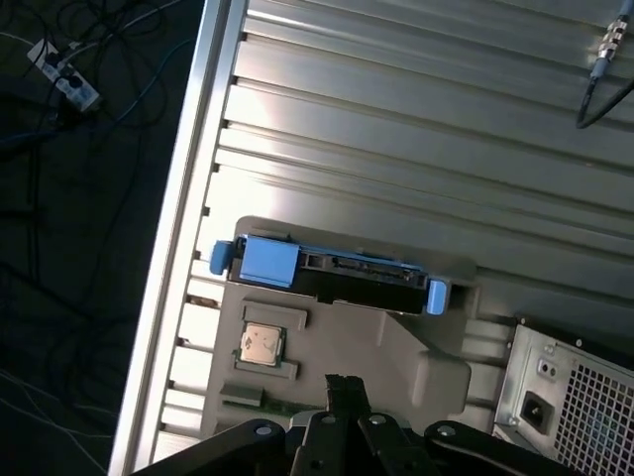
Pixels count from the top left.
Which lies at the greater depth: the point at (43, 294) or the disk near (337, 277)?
the point at (43, 294)
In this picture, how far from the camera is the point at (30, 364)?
approx. 1131mm
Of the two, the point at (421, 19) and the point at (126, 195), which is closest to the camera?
the point at (421, 19)
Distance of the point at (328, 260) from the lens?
approx. 198mm
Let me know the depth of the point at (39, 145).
approx. 1104mm
